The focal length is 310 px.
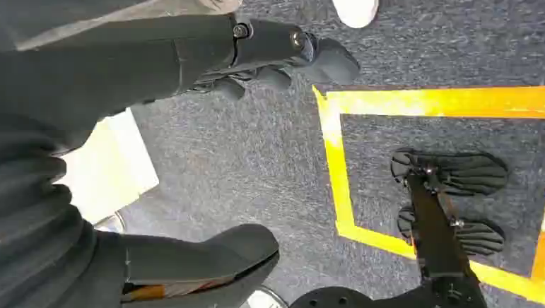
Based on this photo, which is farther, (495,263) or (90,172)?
(90,172)

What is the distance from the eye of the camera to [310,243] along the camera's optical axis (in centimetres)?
115.5

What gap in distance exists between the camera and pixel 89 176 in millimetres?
1574

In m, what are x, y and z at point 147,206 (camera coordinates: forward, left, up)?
(2.187, 0.893, -0.377)

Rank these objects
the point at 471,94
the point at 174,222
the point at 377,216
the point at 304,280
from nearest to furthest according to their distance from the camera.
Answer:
the point at 471,94 → the point at 377,216 → the point at 304,280 → the point at 174,222

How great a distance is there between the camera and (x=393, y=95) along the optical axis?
68.7 centimetres

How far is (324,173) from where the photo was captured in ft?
3.09

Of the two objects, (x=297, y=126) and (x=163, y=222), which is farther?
(x=163, y=222)

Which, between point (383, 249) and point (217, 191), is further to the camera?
point (217, 191)

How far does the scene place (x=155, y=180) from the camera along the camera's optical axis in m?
1.91

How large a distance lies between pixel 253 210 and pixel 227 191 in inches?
6.17

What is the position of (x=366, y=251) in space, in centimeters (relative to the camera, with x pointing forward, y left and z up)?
(98.2, -30.7, -32.0)

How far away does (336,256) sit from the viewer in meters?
1.09

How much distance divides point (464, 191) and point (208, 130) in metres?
0.93

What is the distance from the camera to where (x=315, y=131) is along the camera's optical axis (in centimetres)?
88.7

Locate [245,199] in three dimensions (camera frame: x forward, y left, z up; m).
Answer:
(1.318, 0.115, -0.197)

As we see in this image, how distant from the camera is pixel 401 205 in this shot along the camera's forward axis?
811mm

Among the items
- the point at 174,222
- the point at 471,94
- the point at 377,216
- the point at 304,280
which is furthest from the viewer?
the point at 174,222

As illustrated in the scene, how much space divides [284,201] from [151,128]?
880 millimetres

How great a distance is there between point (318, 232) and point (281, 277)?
18.73 inches

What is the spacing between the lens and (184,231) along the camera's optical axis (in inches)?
77.66

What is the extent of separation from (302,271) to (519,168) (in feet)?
3.02

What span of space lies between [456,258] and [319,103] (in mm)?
525
